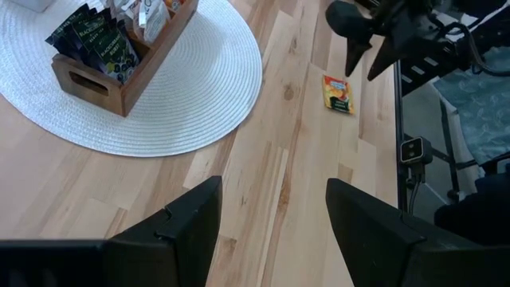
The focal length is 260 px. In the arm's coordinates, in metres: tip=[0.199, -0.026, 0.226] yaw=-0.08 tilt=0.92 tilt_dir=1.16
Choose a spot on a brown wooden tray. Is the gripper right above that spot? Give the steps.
Brown wooden tray: at (84, 82)
Spot straight below the gripper: (187, 251)
Offset right in the image ≈ -0.145 m
Offset up in the image ≈ 0.164 m
Image right, in the arm's axes = (cos(yaw), sin(yaw)) = (cos(-0.08), sin(-0.08)) = (0.997, -0.080)
Image up, in the arm's axes = (-sin(yaw), cos(yaw)) = (0.080, 0.997)
Move = offset right × image right + offset up × image up = -0.145 × (0.997, -0.080) + 0.164 × (0.080, 0.997) = (-0.131, 0.175) m
Goal = tip + move = (0.199, -0.026) + (-0.131, 0.175) = (0.068, 0.149) m
Length of the move = √((-0.131)² + 0.175²) = 0.219 m
Lined up (within 0.02 m)? 0.219 ≥ 0.02, so no
